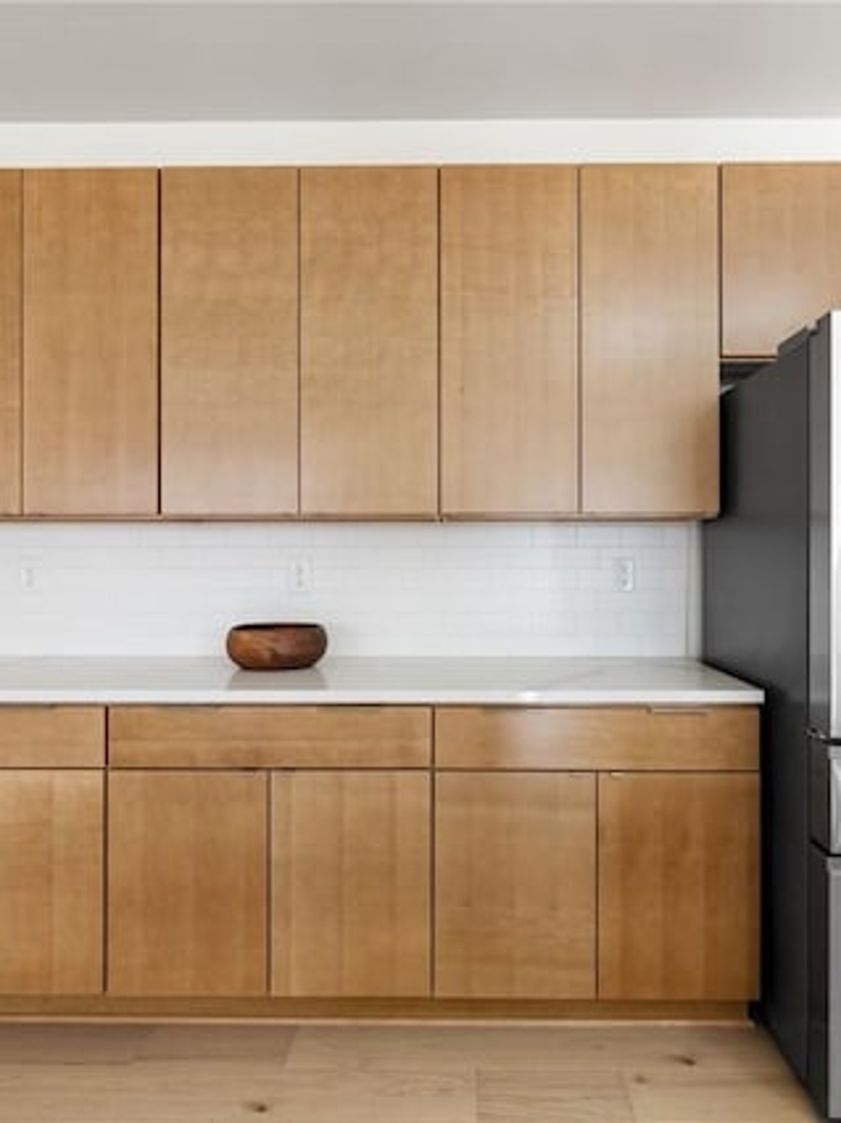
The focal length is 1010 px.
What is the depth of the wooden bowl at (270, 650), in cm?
301.2
